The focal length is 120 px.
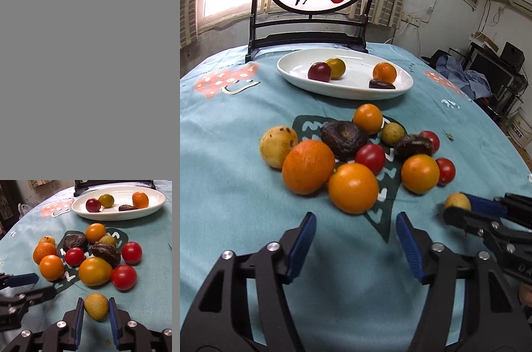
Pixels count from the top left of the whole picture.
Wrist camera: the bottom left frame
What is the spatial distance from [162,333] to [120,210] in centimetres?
22.5

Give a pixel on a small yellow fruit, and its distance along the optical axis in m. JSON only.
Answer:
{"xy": [96, 306], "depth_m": 0.110}

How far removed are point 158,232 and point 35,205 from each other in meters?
1.645

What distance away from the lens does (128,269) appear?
0.421ft

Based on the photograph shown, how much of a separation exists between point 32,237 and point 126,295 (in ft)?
0.972

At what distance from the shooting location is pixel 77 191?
0.484 metres

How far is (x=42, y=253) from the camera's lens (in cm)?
18.9

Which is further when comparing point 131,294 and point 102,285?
point 102,285

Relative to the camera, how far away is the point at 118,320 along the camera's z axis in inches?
3.22

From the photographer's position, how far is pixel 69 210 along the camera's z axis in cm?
37.9

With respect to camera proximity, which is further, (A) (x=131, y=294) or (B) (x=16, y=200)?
(B) (x=16, y=200)

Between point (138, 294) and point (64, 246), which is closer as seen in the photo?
point (138, 294)

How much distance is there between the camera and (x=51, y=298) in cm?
14.5

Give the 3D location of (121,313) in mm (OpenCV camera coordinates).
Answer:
(30, 40, 92)

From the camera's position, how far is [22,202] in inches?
52.73

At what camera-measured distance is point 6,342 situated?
0.127 meters

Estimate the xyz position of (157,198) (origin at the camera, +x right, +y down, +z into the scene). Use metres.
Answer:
(0.190, -0.190, 0.248)

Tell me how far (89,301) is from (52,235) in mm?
219
